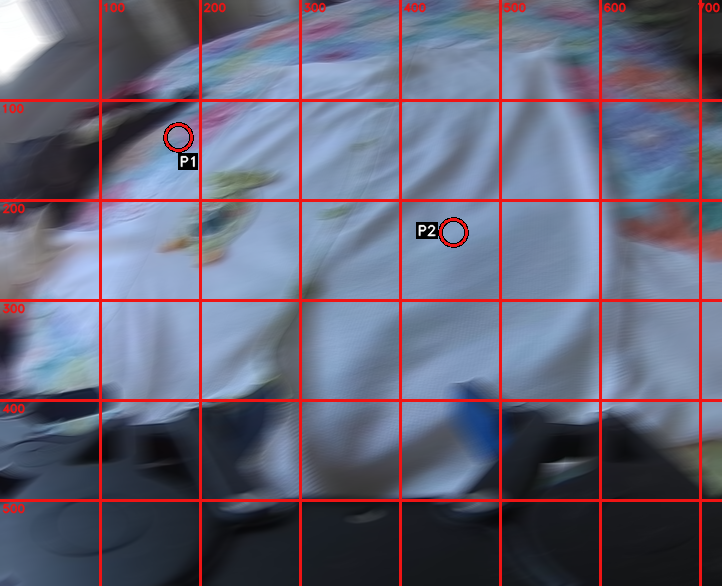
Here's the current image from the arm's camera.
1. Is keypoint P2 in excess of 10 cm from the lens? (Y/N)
Y
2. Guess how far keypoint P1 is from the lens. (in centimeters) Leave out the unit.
62.7
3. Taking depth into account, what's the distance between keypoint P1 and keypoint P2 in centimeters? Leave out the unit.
55.6
